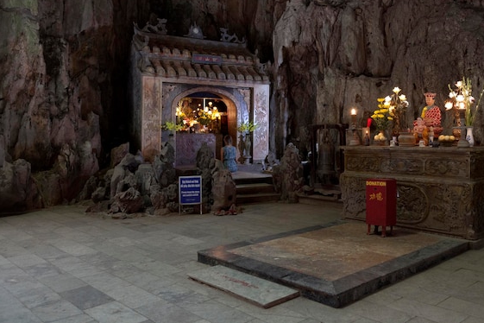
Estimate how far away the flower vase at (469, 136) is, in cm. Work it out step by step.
Opposite edges: (468, 127), (471, 146)
True size: about 34.2 cm
Apparent size = sqrt((471 - 468)^2 + (146 - 127)^2) = 19 px
Focal length: about 420 px
Depth = focal length * true size / apparent size = 420 * 34.2 / 19 = 756.0 cm
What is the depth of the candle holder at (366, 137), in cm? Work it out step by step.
Opposite edges: (366, 127), (366, 145)
True size: about 38.9 cm
Apparent size = 145 - 127 = 18 px
Depth = focal length * true size / apparent size = 420 * 38.9 / 18 = 907.7 cm
